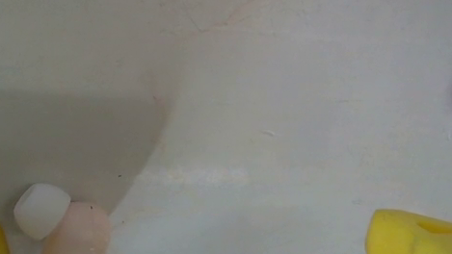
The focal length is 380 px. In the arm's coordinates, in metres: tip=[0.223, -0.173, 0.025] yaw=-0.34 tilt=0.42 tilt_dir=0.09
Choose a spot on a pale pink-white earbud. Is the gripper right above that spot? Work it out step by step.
Pale pink-white earbud: pixel (64, 235)
Going straight down, the gripper lands at: (164, 206)
Gap right in the picture ≈ -0.027 m
Gap up in the picture ≈ 0.002 m
Picture right, in the arm's axes = (cos(yaw), sin(yaw)) = (cos(-0.34), sin(-0.34)) = (0.943, -0.333)
Picture up, in the arm's axes = (-sin(yaw), cos(yaw)) = (0.333, 0.943)
Move = gap right × picture right + gap up × picture up = -0.027 × (0.943, -0.333) + 0.002 × (0.333, 0.943) = (-0.025, 0.011) m
Goal = tip + move = (0.223, -0.173) + (-0.025, 0.011) = (0.198, -0.162) m
Length of the move = √((-0.025)² + 0.011²) = 0.027 m
Lined up (within 0.02 m)? 0.027 ≥ 0.02, so no
